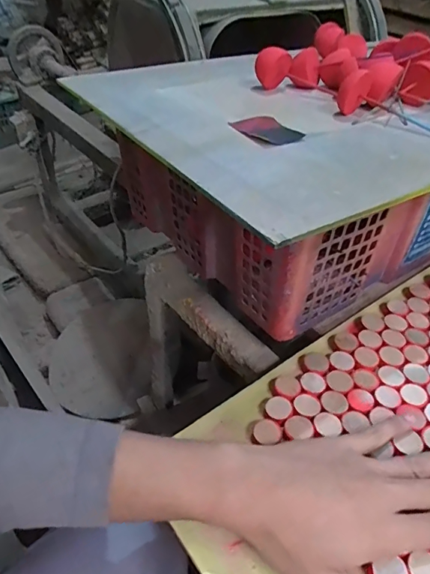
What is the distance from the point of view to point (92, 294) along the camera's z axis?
1243mm

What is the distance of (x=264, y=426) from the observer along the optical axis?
337 mm

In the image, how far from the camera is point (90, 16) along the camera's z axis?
2174 millimetres

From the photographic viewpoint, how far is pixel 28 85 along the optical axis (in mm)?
1246

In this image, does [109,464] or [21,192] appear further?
[21,192]

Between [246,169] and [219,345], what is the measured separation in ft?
0.678

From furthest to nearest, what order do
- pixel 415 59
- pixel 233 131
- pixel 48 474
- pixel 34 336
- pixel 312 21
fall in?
pixel 34 336, pixel 312 21, pixel 415 59, pixel 233 131, pixel 48 474

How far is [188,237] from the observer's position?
18.77 inches

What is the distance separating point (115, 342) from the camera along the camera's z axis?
107.4 centimetres

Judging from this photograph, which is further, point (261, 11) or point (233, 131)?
point (261, 11)

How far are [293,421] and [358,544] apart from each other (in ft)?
0.341

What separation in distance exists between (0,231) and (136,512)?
1.426m

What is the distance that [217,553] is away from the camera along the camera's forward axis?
27.7 cm

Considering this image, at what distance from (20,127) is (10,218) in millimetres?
397

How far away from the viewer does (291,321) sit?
0.396 m

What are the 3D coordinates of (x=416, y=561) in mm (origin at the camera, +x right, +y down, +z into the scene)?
(124, 170, 267)

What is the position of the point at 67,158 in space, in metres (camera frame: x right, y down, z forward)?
(-0.597, -0.519, 1.742)

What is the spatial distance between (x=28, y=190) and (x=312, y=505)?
1.707 m

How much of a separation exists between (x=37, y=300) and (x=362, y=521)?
1195 mm

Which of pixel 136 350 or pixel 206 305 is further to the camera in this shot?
pixel 136 350

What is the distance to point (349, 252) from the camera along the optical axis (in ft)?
1.246

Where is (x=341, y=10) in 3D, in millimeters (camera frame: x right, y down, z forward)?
(218, -478, 745)

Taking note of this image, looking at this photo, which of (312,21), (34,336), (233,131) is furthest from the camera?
(34,336)
